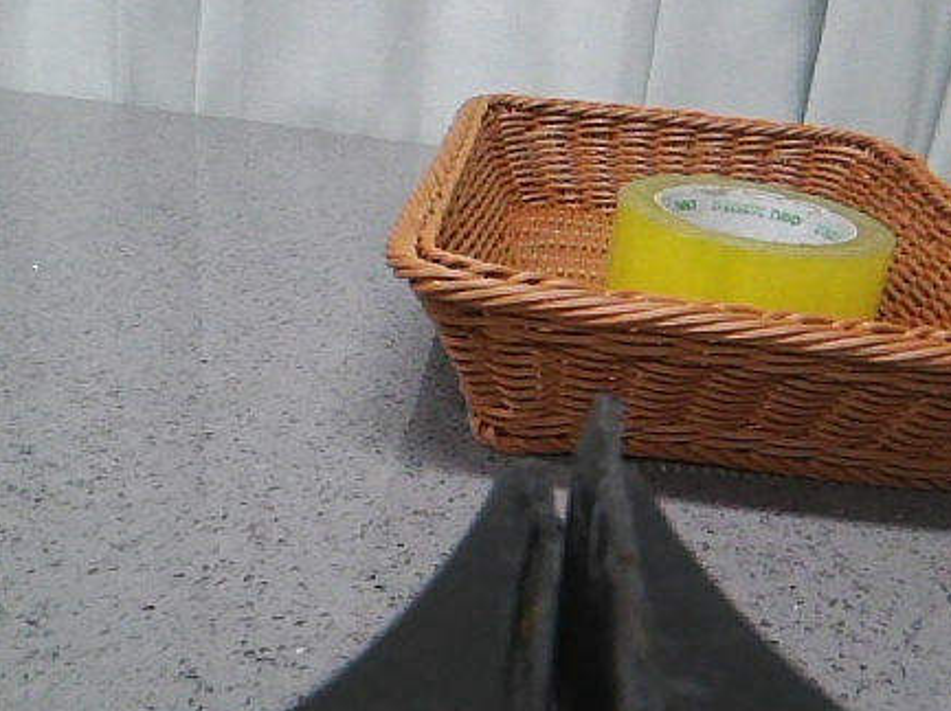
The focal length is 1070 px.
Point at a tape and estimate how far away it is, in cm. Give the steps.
Position in the image: (712, 238)
Opposite edges: (616, 225), (887, 264)
Apparent size = sqrt((887 - 616)^2 + (264 - 225)^2) = 274 px
Real size: about 10.3 cm
Distance = focal length * real size / apparent size = 1070 * 10.3 / 274 = 40.2 cm
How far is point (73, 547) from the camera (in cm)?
27.6
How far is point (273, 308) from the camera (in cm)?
44.5
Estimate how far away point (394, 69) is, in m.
0.764
